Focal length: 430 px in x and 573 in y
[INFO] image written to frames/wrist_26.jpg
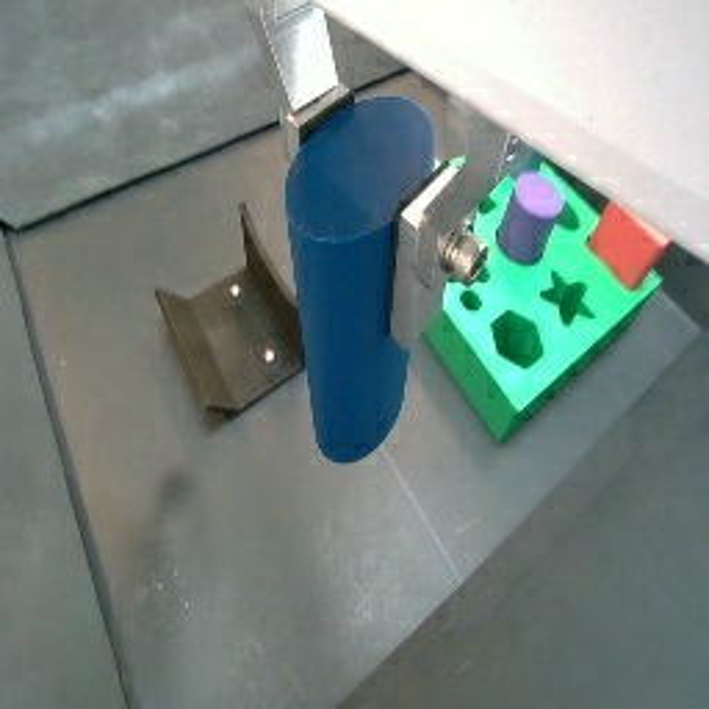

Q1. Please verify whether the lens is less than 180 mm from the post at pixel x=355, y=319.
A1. yes

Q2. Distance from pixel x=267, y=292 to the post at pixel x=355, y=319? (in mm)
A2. Just about 340 mm.

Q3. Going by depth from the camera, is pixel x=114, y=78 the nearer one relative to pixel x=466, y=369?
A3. no

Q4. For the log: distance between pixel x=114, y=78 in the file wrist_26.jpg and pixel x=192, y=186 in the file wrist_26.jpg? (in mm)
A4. 130 mm or so.

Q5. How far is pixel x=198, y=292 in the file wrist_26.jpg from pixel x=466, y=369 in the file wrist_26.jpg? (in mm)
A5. 293 mm or so.

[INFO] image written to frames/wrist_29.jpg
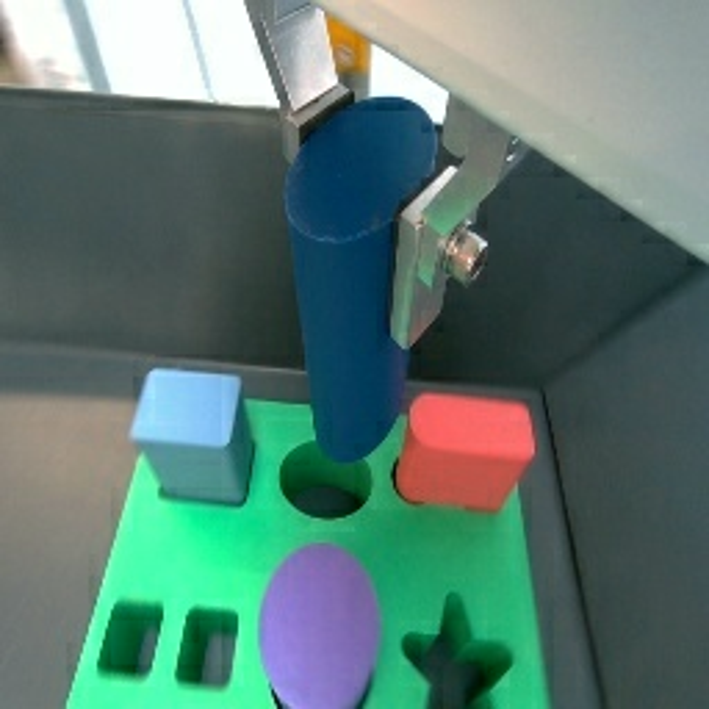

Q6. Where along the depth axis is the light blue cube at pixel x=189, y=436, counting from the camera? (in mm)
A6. Roughly 211 mm from the viewpoint.

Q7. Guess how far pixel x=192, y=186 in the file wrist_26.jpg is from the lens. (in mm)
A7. Its depth is about 548 mm.

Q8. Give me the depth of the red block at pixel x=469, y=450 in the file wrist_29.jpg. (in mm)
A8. Looks like 215 mm.

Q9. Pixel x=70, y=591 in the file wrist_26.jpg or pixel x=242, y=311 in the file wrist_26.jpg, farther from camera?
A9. Probably pixel x=242, y=311 in the file wrist_26.jpg.

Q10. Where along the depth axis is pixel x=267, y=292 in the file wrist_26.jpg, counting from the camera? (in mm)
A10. Maybe 453 mm.

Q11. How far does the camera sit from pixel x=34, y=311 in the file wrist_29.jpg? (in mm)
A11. Close to 339 mm.

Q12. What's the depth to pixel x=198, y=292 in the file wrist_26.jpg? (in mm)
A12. Roughly 476 mm from the viewpoint.

